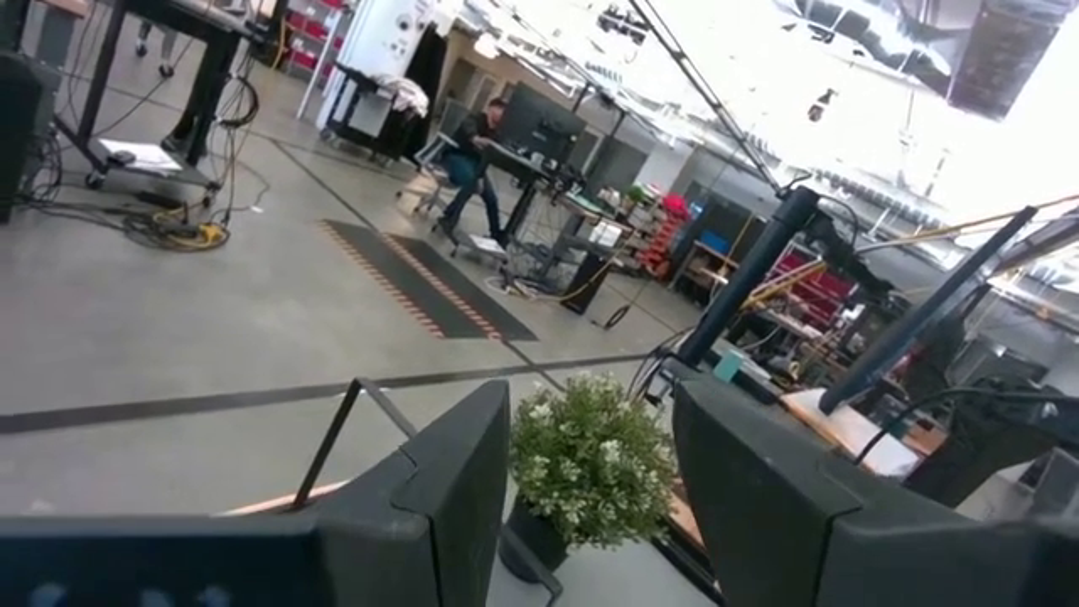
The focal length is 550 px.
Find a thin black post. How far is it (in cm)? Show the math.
Pixel: (796, 211)
Edges: (682, 362), (811, 190)
Size in the image = sqrt((811 - 682)**2 + (362 - 190)**2) = 215 px
Physical size ~ 37.8 cm
Depth = focal length * physical size / size in the image = 550 * 37.8 / 215 = 96.7 cm
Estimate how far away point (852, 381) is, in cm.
107.6
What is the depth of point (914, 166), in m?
4.537
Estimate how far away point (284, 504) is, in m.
0.463
